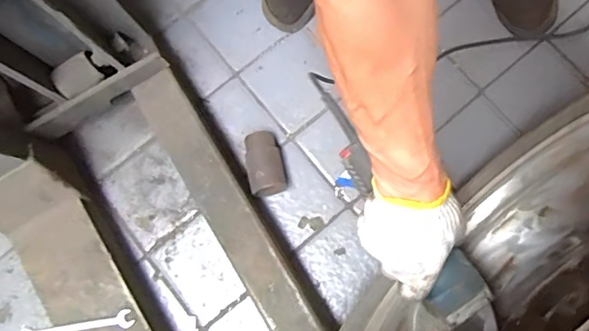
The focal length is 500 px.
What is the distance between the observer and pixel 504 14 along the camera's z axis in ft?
2.796

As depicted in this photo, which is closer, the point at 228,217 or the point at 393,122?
the point at 393,122

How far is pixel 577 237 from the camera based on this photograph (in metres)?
0.634

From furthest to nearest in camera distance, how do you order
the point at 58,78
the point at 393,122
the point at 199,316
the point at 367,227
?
the point at 199,316 > the point at 58,78 > the point at 367,227 > the point at 393,122

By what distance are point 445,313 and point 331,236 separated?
1.079 feet

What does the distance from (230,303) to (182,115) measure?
0.313 metres

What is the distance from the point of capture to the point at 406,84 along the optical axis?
36.5 cm

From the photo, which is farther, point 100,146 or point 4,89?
point 100,146

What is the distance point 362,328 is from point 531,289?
9.58 inches

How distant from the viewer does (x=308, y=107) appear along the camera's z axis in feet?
2.864

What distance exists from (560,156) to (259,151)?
44.4cm

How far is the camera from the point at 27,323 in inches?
33.57

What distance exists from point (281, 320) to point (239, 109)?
0.367 m

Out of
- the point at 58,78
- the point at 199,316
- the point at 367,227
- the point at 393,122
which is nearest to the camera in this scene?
the point at 393,122

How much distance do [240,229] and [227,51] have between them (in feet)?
1.103

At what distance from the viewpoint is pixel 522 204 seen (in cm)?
66.3

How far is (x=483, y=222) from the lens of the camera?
68.1cm

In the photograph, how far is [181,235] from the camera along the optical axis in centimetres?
85.7

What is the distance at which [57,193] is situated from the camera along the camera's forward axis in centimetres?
78.2

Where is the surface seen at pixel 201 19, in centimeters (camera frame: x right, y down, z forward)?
(-16.9, -26.7, 92.4)

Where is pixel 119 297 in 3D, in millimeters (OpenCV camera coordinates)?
(-258, 195, 773)

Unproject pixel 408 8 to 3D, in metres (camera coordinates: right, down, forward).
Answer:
(0.077, -0.106, 0.328)
